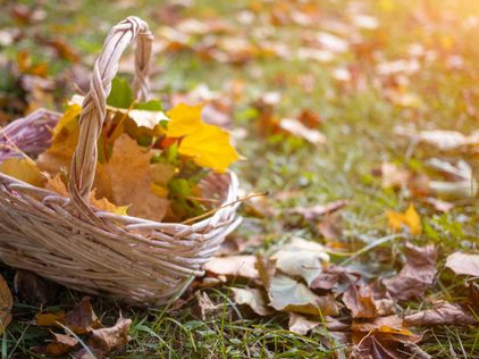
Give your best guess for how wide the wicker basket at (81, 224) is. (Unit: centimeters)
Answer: About 30.8 centimeters across.
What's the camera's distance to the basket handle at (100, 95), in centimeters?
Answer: That's 85.3 centimeters.
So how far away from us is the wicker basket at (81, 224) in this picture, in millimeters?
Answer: Somewhere near 880 millimeters.
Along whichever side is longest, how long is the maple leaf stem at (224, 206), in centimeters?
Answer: Estimated 10.9 centimeters.
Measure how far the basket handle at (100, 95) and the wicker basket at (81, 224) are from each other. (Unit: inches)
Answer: The distance is about 5.8 inches.
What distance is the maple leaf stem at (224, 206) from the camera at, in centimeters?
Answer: Roughly 96.8 centimeters from the viewpoint.
